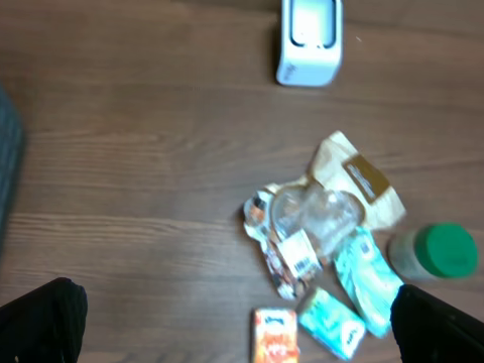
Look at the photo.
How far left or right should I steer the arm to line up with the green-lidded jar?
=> right 23.0 cm
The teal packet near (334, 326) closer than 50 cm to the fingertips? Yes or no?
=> yes
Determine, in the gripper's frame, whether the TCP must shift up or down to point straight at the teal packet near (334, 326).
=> down
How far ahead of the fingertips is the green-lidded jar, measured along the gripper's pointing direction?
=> 23.4 cm
